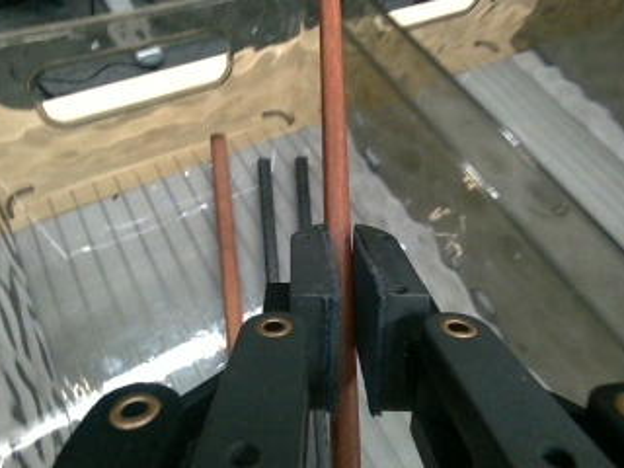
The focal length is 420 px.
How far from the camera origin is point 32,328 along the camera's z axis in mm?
157

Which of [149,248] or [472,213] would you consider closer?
[472,213]

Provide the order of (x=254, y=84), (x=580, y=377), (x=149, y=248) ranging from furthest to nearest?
1. (x=254, y=84)
2. (x=149, y=248)
3. (x=580, y=377)

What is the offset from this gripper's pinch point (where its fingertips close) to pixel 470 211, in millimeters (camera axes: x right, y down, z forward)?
(49, -15, 38)

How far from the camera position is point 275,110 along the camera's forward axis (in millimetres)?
234

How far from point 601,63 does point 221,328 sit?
0.906 feet

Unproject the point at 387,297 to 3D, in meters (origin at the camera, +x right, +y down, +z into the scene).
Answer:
(0.014, 0.012, 0.078)

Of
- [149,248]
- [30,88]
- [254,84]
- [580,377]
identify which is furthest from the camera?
[254,84]

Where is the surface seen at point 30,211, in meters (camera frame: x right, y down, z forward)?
(-0.129, -0.010, 0.190)

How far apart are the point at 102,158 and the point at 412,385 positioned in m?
0.180

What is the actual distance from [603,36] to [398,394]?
284mm

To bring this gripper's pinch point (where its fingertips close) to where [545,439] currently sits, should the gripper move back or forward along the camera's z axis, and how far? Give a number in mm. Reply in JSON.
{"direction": "back", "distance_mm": 64}

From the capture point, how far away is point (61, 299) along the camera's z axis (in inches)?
6.80

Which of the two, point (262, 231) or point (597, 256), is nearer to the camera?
point (597, 256)

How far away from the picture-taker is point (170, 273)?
0.607 feet

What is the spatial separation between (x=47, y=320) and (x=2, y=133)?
0.254 ft

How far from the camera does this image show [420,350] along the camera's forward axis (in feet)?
0.239

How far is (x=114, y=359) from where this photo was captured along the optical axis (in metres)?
0.164

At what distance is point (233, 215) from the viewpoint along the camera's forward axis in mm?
203

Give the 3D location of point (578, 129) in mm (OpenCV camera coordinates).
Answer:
(171, -67, 273)

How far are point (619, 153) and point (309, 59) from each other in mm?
203

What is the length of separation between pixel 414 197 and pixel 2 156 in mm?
173

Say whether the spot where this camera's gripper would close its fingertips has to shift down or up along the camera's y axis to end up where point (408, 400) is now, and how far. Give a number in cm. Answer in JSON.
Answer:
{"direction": "down", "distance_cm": 2.4}

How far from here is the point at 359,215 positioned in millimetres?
216

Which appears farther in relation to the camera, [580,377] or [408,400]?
[580,377]

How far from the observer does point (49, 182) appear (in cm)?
19.3

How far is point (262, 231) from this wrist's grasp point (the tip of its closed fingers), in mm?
94
